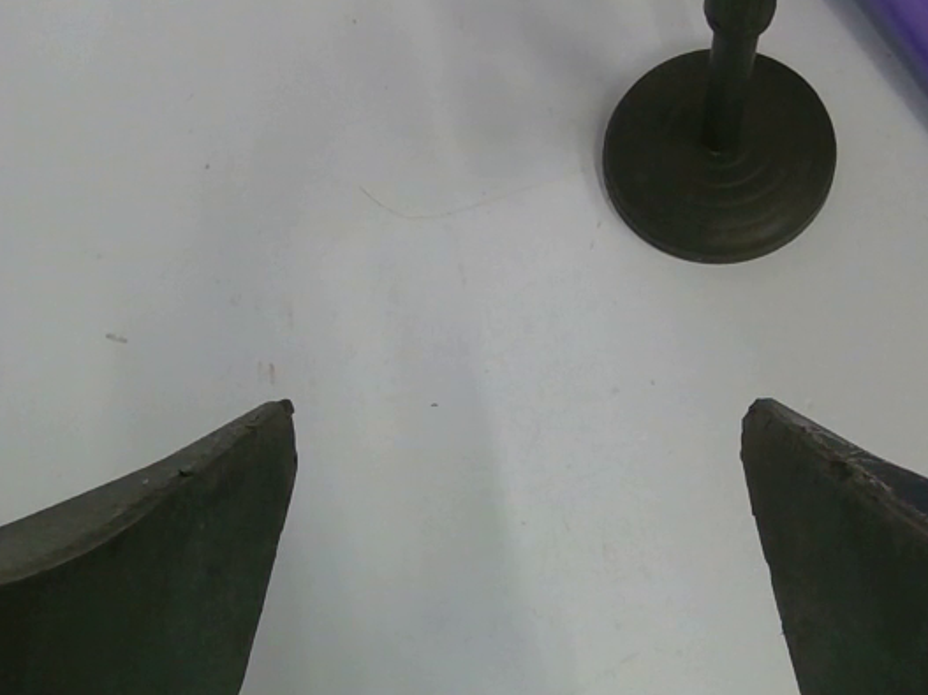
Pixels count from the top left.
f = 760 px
Question: Can you see if the black round-base stand at <721, 141> is left of the fingertips? Yes or no?
Answer: no

Question: tcp to the black round-base stand at <721, 141> along the approach axis, how far
Answer: 20 cm

